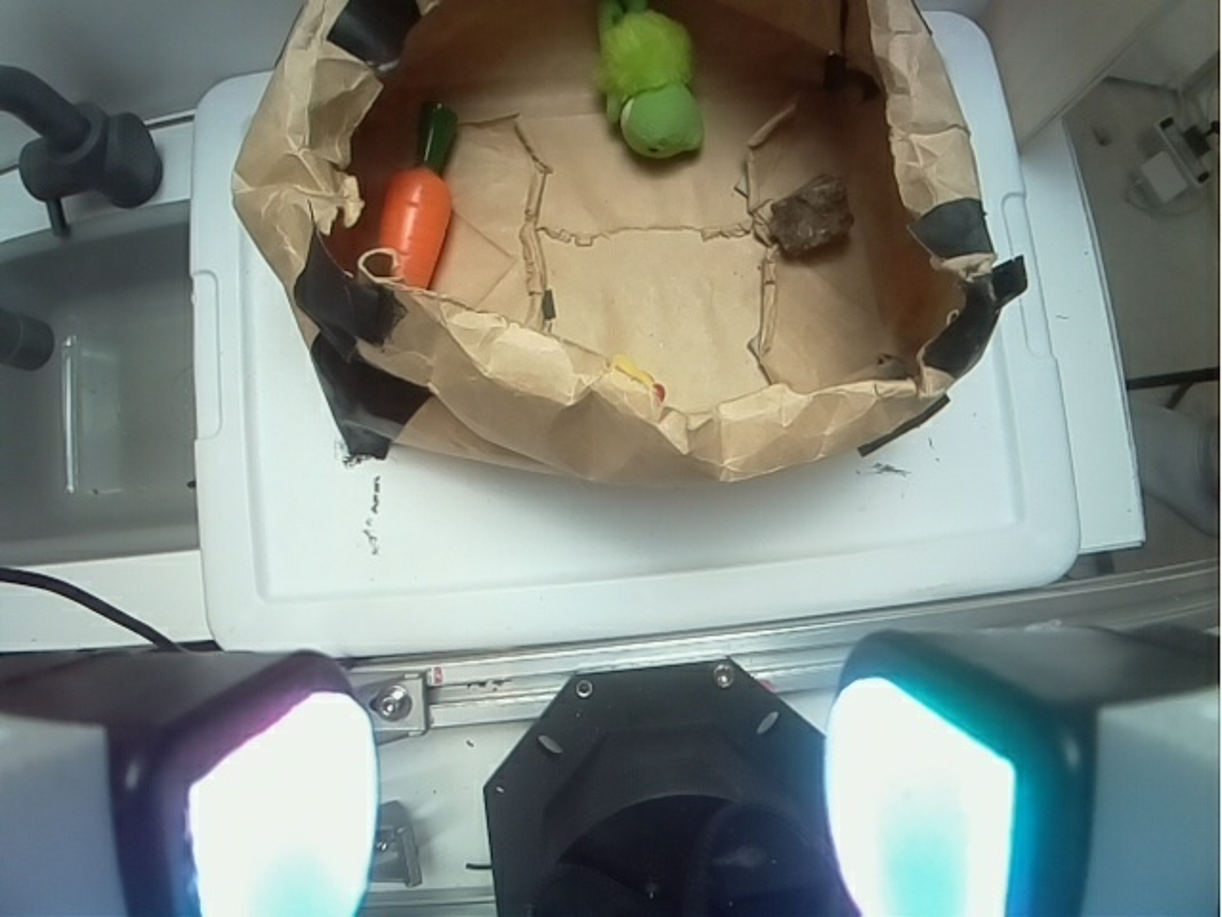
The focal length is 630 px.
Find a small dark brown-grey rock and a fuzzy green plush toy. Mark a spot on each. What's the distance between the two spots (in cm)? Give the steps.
Small dark brown-grey rock: at (814, 216), depth ≈ 27.6 cm
Fuzzy green plush toy: at (650, 86), depth ≈ 27.2 cm
Offset across the image ≈ 9.3 cm
Depth offset = 27.6 - 27.2 = 0.4 cm
Straight-line distance = √(offset across the image² + depth offset²) = √(9.3² + 0.4²) = 9.3 cm
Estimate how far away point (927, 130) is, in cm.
19.7
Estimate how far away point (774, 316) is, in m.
0.296
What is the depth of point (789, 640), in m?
0.288
